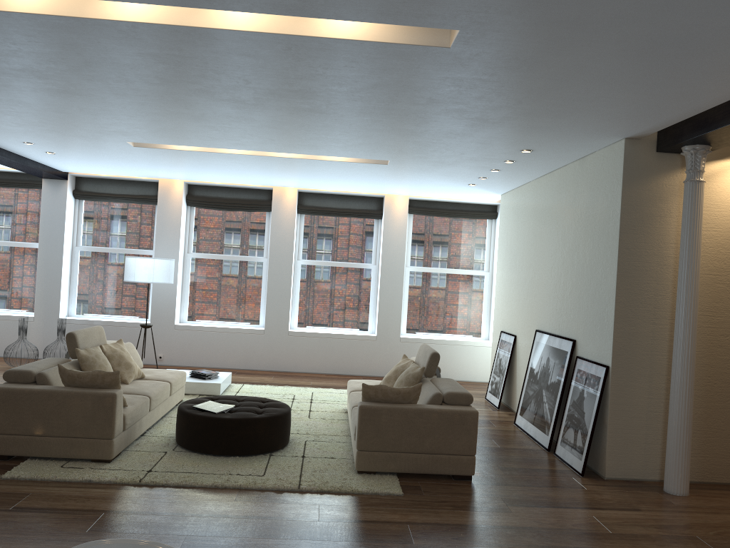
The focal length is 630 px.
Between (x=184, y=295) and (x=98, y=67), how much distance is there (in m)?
6.51

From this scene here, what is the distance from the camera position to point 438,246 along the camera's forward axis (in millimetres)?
10869

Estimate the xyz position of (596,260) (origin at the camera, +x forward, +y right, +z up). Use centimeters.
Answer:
(599, 219, 13)

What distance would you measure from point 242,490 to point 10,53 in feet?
11.3

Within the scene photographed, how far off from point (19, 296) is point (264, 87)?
7.80m

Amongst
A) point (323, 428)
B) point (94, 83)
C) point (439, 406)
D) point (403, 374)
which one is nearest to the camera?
point (94, 83)

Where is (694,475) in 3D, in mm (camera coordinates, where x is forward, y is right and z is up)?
(5586, 2913, -1780)

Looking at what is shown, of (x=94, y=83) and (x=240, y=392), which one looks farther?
(x=240, y=392)

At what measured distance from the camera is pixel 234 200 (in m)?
10.5

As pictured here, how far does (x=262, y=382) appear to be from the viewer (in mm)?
9246

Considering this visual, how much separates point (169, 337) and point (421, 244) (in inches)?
176

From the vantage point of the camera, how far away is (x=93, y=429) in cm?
507

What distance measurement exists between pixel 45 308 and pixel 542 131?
832 centimetres

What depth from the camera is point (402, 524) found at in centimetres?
425

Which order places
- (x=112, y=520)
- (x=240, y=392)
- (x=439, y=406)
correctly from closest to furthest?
1. (x=112, y=520)
2. (x=439, y=406)
3. (x=240, y=392)

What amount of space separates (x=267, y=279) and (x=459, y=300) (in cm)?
327

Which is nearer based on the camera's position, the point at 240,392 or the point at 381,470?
the point at 381,470

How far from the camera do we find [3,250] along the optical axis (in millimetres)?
10430

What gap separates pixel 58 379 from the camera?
5.39 metres

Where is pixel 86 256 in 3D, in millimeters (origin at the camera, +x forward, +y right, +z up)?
(10507, -4627, 290)

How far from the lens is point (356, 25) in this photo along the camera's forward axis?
11.9 ft

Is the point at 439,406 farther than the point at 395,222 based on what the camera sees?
No

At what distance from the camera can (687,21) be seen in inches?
123
